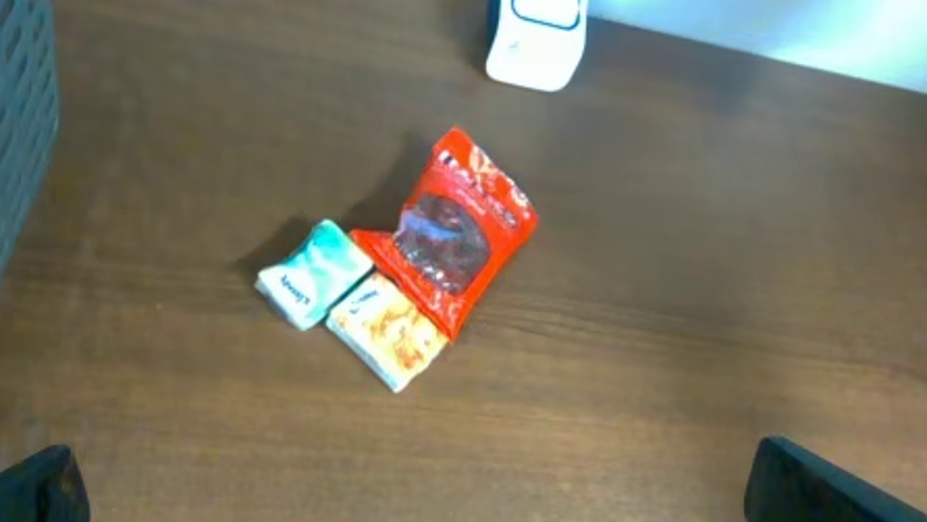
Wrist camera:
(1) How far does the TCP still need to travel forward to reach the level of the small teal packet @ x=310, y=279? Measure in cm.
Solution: Close to 35.4 centimetres.
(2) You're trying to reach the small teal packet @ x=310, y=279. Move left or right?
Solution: Looks like left.
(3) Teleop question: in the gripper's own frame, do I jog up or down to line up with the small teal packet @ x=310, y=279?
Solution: It's down in the gripper's frame.
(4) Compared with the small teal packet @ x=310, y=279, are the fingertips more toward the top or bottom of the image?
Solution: The fingertips are nearer the bottom of the image than the small teal packet @ x=310, y=279.
